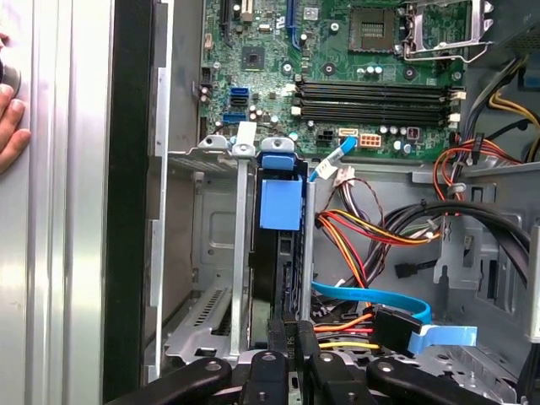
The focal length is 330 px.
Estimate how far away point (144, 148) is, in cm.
16.1
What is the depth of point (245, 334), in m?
0.18
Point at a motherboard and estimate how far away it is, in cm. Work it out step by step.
Pixel: (317, 71)
Opposite edges: (202, 73), (461, 82)
Size in pixels = √((461 − 202)² + (82 − 73)²) = 259 px
Actual size ≈ 24.1 cm
Depth = focal length × actual size ÷ size in pixels = 330 × 24.1 ÷ 259 = 30.7 cm
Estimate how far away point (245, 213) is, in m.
0.18
